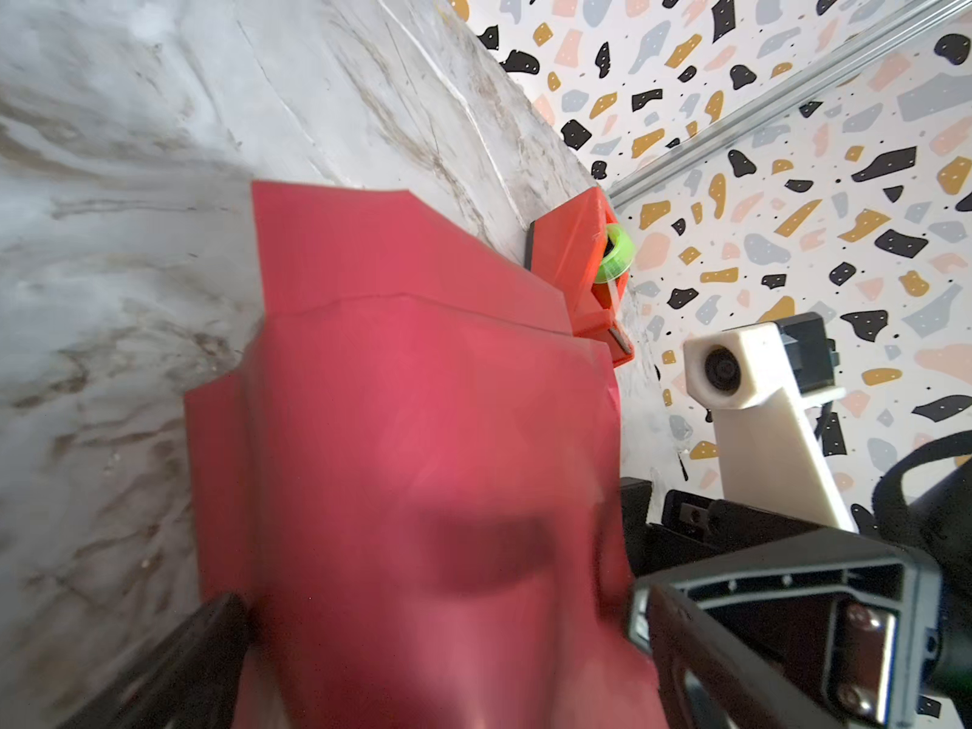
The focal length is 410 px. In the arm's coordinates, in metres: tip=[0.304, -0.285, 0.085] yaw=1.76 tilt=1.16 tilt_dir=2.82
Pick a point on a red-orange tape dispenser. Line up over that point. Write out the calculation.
Red-orange tape dispenser: pixel (581, 265)
Going straight down, the gripper lands at: (284, 616)
Offset right in the image ≈ 0.167 m
Offset up in the image ≈ 0.213 m
Image right, in the arm's axes = (cos(yaw), sin(yaw)) = (cos(1.76), sin(1.76)) = (-0.188, 0.982)
Image up, in the arm's axes = (-sin(yaw), cos(yaw)) = (-0.982, -0.188)
Move = offset right × image right + offset up × image up = 0.167 × (-0.188, 0.982) + 0.213 × (-0.982, -0.188) = (-0.241, 0.124) m
Target = tip + move = (0.304, -0.285) + (-0.241, 0.124) = (0.063, -0.161) m
Length of the move = √((-0.241)² + 0.124²) = 0.271 m
Already lined up (within 0.02 m)? 0.271 ≥ 0.02, so no
